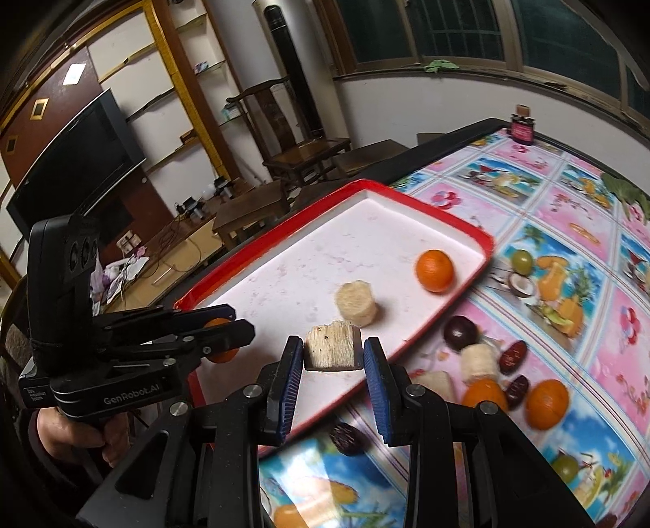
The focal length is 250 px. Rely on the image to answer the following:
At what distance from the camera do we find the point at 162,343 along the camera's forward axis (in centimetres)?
11.8

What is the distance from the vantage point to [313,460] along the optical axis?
0.147 metres

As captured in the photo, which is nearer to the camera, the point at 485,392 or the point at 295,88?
the point at 485,392

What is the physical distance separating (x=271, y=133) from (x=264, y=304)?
157.3 centimetres

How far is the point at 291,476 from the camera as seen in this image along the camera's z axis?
140 millimetres

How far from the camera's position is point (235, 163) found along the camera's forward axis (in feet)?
5.639

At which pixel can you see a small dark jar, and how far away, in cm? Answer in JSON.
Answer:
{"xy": [522, 130], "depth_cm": 34.8}

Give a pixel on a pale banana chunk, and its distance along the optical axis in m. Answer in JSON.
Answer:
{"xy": [331, 351], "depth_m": 0.119}

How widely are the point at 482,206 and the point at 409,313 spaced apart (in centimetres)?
19.2

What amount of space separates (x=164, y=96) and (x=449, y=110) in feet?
6.322

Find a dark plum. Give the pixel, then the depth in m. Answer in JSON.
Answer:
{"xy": [460, 332], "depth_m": 0.165}

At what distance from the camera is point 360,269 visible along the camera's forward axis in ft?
0.825

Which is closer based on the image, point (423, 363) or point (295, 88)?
point (423, 363)

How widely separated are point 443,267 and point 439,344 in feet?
0.206

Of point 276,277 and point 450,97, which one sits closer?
point 276,277

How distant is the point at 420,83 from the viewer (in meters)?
1.098

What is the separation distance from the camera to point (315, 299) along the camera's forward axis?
24.3 centimetres

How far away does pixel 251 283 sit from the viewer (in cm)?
28.4

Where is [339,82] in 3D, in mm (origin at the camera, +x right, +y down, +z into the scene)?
(57, -1563, 1527)

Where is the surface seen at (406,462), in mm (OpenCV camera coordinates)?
(51, 124, 131)
